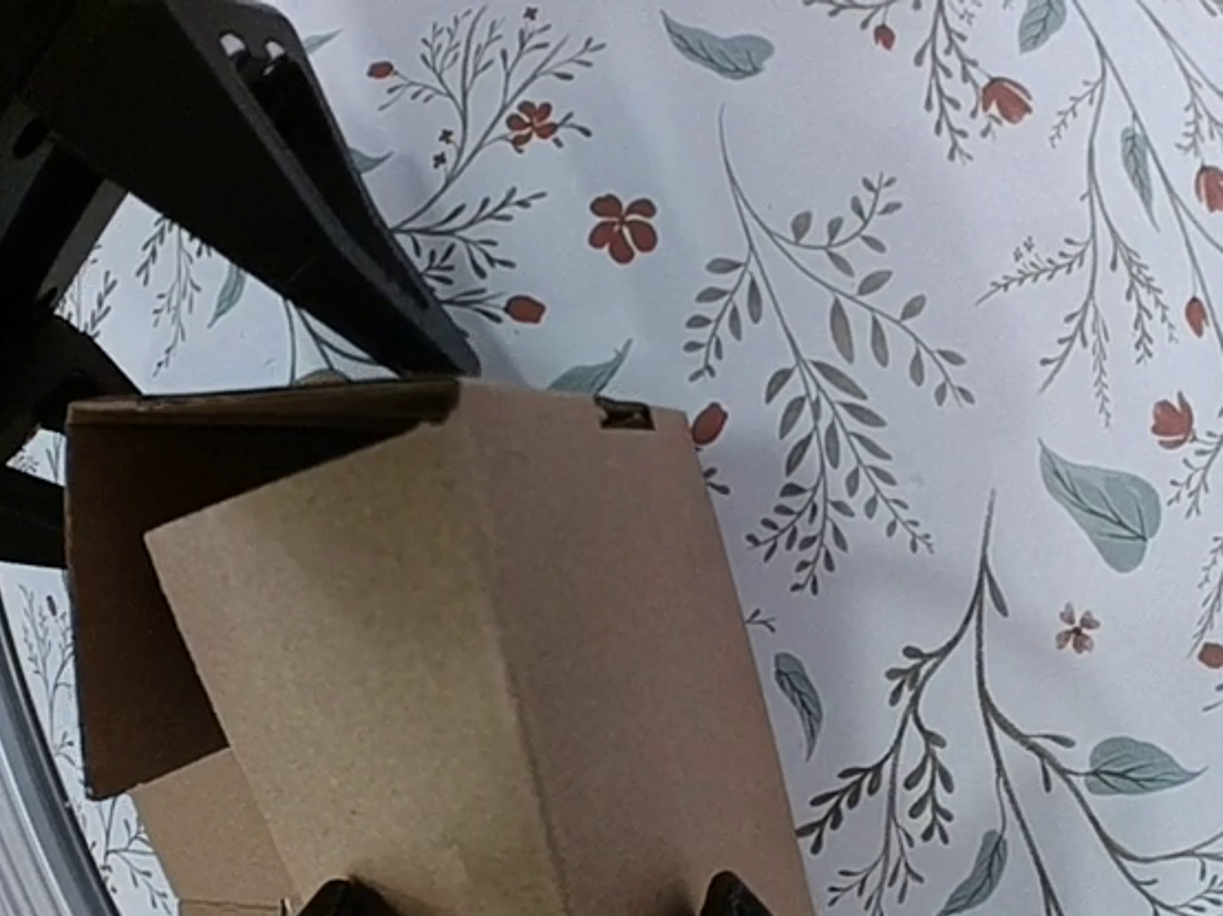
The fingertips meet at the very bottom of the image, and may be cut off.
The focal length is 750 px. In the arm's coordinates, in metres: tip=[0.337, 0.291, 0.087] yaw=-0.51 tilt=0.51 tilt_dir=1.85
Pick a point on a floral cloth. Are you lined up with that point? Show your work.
Floral cloth: at (901, 241)
Where the gripper would land: (529, 913)
Gap right in the picture ≈ 0.056 m
Gap up in the picture ≈ 0.106 m
Picture right, in the arm's axes = (cos(yaw), sin(yaw)) = (cos(-0.51), sin(-0.51)) = (0.873, -0.488)
Picture up, in the arm's axes = (-sin(yaw), cos(yaw)) = (0.488, 0.873)
Move = gap right · picture right + gap up · picture up = 0.056 · (0.873, -0.488) + 0.106 · (0.488, 0.873) = (0.101, 0.065) m
Goal = tip + move = (0.337, 0.291) + (0.101, 0.065) = (0.438, 0.356) m
Distance to move = √(0.101² + 0.065²) = 0.120 m
Lined up (within 0.02 m)? 0.120 ≥ 0.02, so no
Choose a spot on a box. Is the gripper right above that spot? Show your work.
Box: at (411, 638)
Where the gripper would land: (529, 913)
Gap right in the picture ≈ -0.004 m
Gap up in the picture ≈ 0.044 m
Picture right, in the arm's axes = (cos(yaw), sin(yaw)) = (cos(-0.51), sin(-0.51)) = (0.873, -0.488)
Picture up, in the arm's axes = (-sin(yaw), cos(yaw)) = (0.488, 0.873)
Move = gap right · picture right + gap up · picture up = -0.004 · (0.873, -0.488) + 0.044 · (0.488, 0.873) = (0.018, 0.040) m
Goal = tip + move = (0.337, 0.291) + (0.018, 0.040) = (0.355, 0.331) m
Distance to move = √(0.018² + 0.040²) = 0.044 m
Lined up (within 0.02 m)? 0.044 ≥ 0.02, so no
